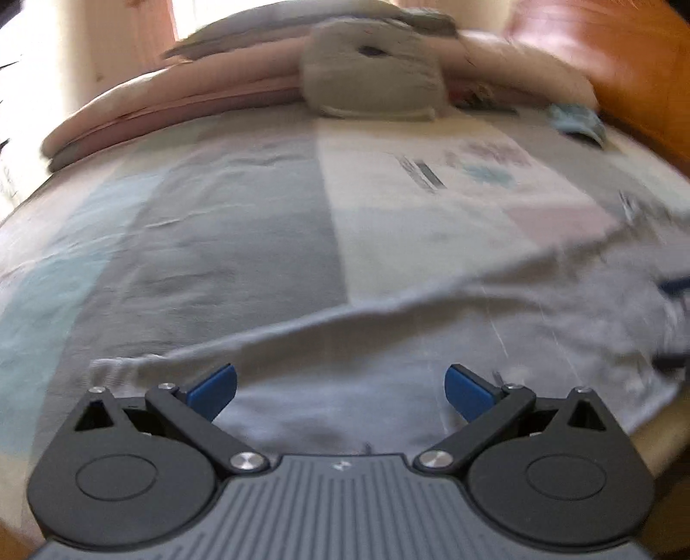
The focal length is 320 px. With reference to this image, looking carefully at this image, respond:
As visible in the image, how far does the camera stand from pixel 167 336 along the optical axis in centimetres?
19.2

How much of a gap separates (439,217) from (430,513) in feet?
0.868

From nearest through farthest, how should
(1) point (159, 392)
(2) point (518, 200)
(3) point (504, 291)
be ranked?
(1) point (159, 392) → (3) point (504, 291) → (2) point (518, 200)

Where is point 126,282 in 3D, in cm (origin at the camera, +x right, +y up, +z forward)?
(-18.8, 0.8, 23.6)

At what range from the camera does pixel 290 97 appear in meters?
0.707

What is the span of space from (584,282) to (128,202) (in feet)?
1.714

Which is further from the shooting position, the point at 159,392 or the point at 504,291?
the point at 504,291

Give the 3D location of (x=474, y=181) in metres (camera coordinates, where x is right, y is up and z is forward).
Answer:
(0.156, 0.129, 0.341)

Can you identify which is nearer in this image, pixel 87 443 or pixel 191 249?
pixel 87 443

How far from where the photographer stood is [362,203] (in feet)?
0.973

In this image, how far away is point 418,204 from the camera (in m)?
0.295

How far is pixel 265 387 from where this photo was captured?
161 millimetres

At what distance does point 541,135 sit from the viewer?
1.662ft

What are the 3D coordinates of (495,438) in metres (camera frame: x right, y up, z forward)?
(0.038, -0.036, 0.066)

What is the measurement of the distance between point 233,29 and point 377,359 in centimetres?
94.1

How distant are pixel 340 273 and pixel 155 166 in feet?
1.444

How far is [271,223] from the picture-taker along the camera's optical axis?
0.915ft

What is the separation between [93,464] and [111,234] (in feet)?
1.152

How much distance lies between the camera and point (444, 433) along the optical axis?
137 mm

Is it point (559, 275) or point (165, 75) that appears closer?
point (559, 275)

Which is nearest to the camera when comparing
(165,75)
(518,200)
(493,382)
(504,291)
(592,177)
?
(493,382)

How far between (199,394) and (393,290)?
0.144 meters

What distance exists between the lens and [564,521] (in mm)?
34
